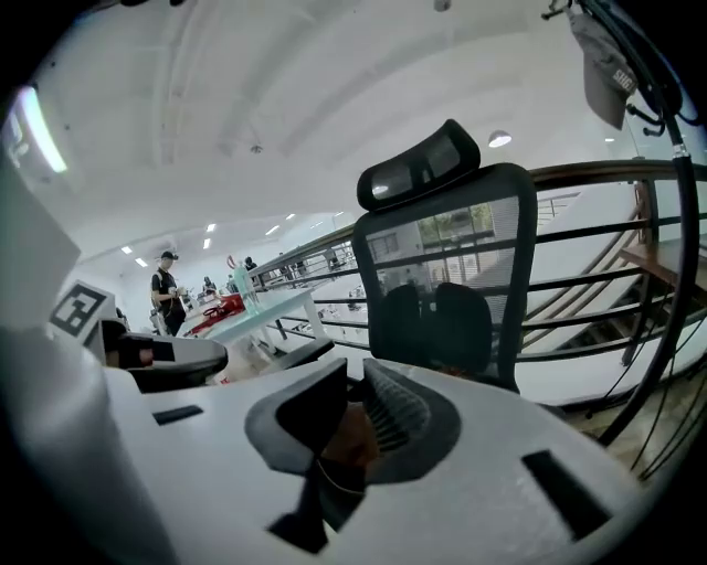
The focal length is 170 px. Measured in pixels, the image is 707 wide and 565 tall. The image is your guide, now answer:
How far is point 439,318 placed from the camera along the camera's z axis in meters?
0.39

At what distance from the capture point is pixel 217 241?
426.9 centimetres

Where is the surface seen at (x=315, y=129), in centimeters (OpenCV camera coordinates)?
(-79.0, -298.8, 261.5)

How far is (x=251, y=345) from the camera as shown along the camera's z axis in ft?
6.96

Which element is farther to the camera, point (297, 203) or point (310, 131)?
point (297, 203)

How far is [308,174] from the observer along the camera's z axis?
12.409 ft

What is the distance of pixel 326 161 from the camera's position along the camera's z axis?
12.091ft

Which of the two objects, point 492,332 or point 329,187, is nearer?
point 492,332

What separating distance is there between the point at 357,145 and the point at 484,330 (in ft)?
14.60

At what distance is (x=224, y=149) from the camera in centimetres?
213.8

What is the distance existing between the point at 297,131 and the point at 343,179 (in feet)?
6.93

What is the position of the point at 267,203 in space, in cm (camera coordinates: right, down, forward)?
(-197.0, -170.7, 332.7)

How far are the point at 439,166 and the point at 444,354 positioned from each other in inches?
18.57

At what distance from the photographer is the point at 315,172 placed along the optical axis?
3.88 metres

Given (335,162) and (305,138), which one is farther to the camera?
(335,162)

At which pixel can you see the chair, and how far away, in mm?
(442, 255), 373 mm

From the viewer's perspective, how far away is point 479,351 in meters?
0.31

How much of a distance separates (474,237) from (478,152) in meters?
0.18
